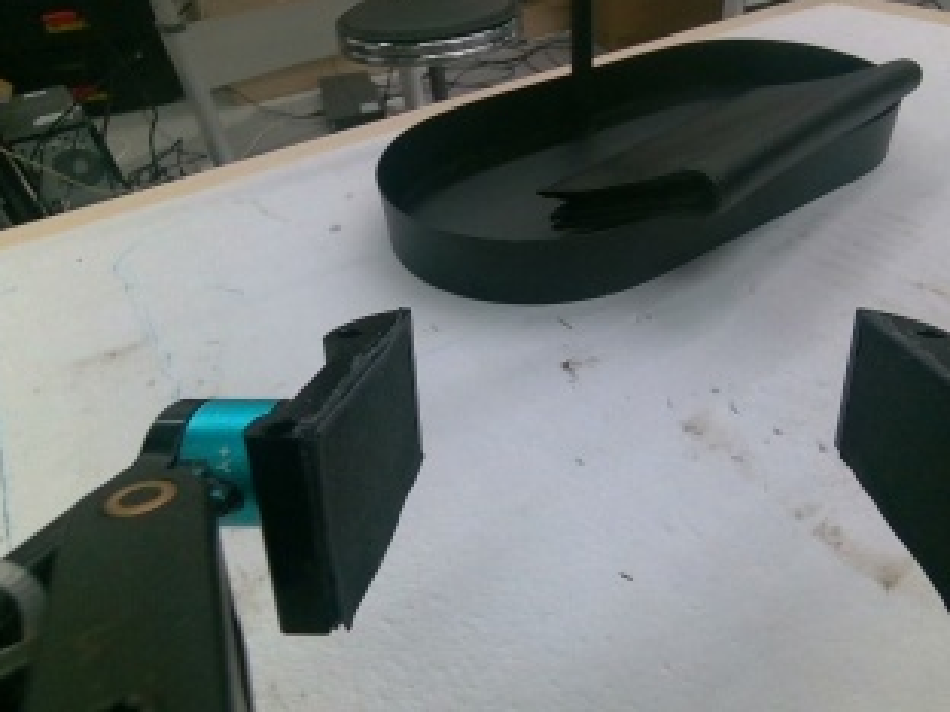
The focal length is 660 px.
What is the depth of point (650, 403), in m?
0.220
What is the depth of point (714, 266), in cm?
28.1
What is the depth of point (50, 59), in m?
2.088
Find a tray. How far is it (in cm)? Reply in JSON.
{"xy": [537, 272], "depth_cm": 25.3}
